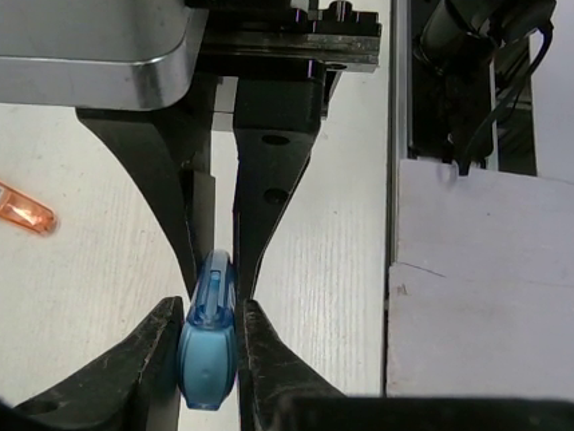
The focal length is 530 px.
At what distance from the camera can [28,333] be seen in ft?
1.198

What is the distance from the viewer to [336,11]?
0.134 m

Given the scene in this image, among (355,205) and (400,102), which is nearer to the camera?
(355,205)

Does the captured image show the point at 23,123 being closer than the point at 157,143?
No

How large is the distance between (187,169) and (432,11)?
1.338 feet

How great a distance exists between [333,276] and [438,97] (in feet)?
0.609

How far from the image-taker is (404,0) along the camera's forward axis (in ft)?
1.658

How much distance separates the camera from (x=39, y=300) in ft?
1.227

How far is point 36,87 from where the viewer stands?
0.082 meters

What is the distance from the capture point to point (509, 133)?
0.487 metres

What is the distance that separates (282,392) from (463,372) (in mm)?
365

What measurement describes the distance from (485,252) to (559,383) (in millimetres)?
114

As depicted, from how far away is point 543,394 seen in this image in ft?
1.356

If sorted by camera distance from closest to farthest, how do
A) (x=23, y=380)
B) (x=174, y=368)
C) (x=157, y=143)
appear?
(x=174, y=368), (x=157, y=143), (x=23, y=380)

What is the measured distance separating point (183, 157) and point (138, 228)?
259 millimetres

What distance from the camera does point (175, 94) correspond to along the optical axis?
87 mm

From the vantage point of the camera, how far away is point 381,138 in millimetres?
460

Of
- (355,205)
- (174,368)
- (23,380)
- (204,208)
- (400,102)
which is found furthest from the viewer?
(400,102)

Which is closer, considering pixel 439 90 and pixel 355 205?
pixel 355 205

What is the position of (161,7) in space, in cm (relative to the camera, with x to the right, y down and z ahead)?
(-1.7, -2.8, 7.2)

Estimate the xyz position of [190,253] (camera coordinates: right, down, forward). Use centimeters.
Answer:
(-3.5, 1.4, 18.8)

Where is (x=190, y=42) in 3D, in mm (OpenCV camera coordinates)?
(-15, -27, 83)

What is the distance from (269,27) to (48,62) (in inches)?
2.56
